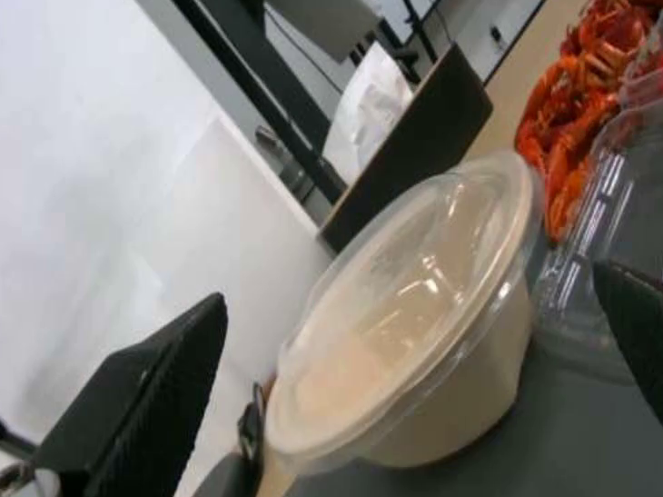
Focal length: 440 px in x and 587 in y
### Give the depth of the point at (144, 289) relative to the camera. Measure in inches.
Roughly 25.0in.

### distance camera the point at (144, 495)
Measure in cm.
8.3cm from the camera.

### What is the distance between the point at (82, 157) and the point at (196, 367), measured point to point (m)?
Close to 0.591m.

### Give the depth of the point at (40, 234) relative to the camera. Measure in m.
The point at (40, 234) sits about 0.613m away.

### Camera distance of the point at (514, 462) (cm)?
It's roughly 17.0cm from the lens.

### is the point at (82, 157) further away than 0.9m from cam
No

